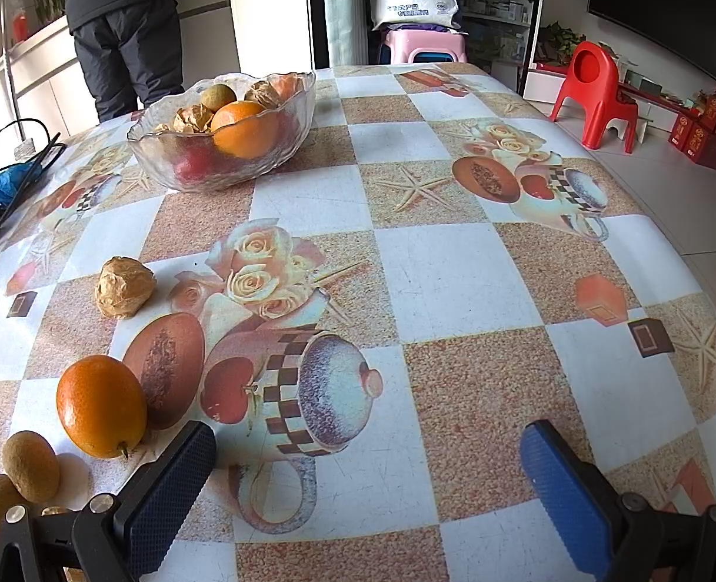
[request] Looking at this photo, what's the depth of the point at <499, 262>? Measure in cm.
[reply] Approx. 15.8 cm
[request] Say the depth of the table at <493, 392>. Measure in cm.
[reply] Approx. 11.7 cm
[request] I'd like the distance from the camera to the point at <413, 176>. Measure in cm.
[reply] Approx. 20.5 cm
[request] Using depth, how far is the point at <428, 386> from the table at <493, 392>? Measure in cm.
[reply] Approx. 2.4 cm
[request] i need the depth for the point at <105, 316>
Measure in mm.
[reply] Approx. 144 mm
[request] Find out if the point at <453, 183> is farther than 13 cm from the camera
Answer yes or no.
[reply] Yes
